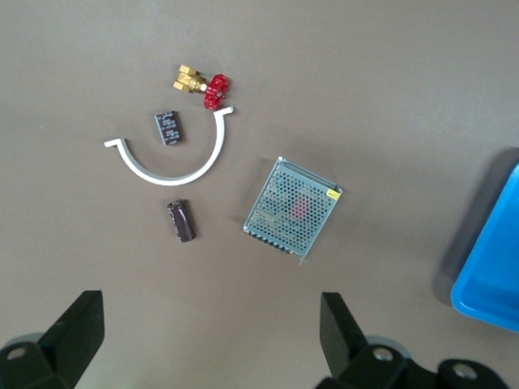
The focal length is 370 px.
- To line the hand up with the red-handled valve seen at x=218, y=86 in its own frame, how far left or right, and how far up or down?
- left by 1.3 cm / up by 15.1 cm
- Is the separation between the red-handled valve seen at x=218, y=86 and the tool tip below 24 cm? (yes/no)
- no
